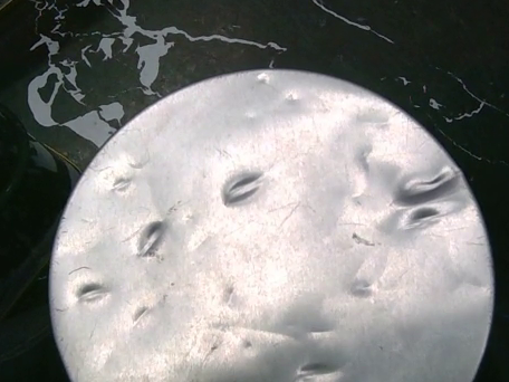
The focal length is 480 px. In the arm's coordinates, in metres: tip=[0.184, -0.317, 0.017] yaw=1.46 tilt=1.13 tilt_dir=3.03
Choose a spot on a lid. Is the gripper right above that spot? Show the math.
Lid: at (271, 275)
Where the gripper would land: (273, 276)
Offset right in the image ≈ -0.001 m
Offset up in the image ≈ -0.010 m
Image right, in the arm's axes = (cos(yaw), sin(yaw)) = (cos(1.46), sin(1.46)) = (0.111, 0.994)
Image up, in the arm's axes = (-sin(yaw), cos(yaw)) = (-0.994, 0.111)
Move = offset right * image right + offset up * image up = -0.001 * (0.111, 0.994) + (-0.010) * (-0.994, 0.111) = (0.010, -0.002) m
New position = tip + move = (0.184, -0.317) + (0.010, -0.002) = (0.194, -0.319) m
Length of the move = sqrt(0.010^2 + (-0.002)^2) = 0.010 m
Lined up (within 0.02 m)? 0.010 < 0.02, so yes
